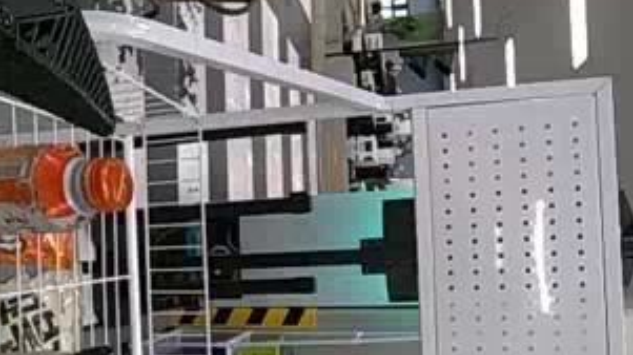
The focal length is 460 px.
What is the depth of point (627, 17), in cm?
298.1
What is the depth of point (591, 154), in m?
0.457
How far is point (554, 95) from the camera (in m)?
0.465
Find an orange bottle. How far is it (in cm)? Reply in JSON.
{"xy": [30, 188], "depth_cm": 31.2}
